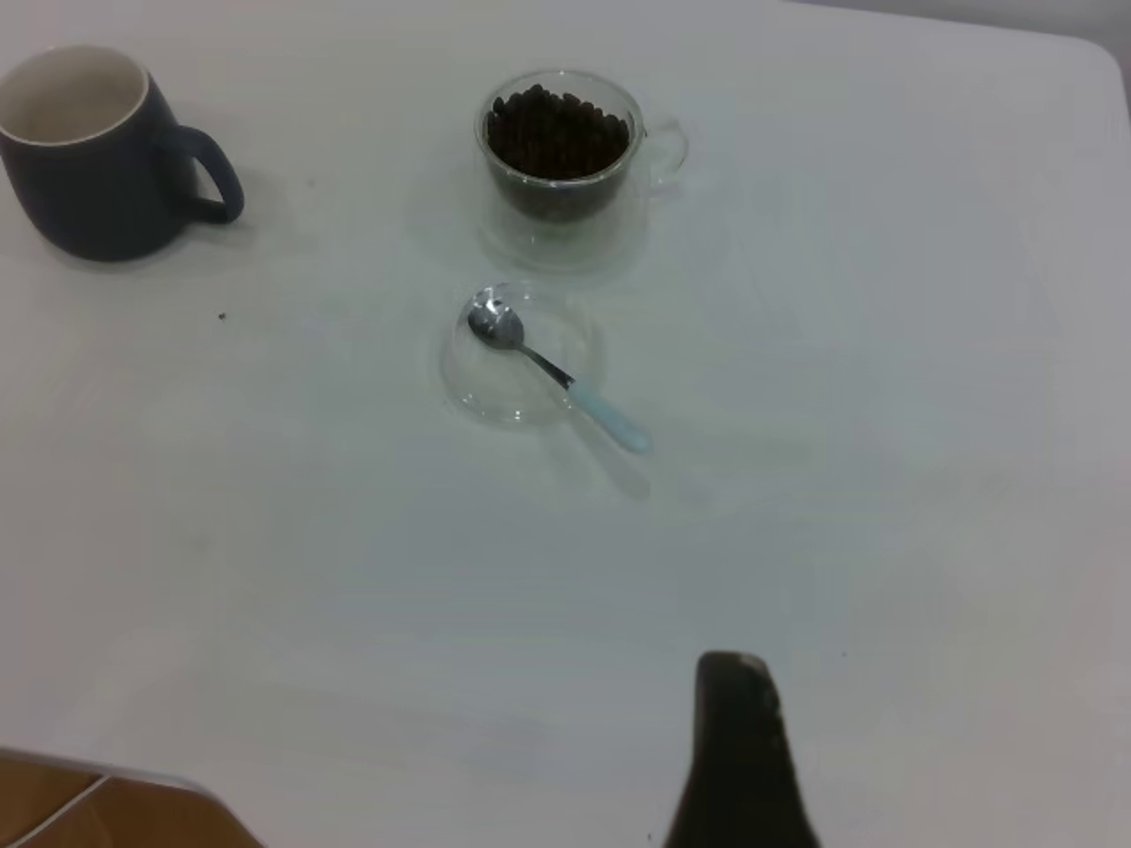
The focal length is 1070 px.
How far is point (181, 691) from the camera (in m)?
0.466
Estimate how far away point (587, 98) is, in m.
0.572
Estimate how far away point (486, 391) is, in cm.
55.0
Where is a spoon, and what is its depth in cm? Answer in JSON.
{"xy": [497, 325], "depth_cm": 57.0}
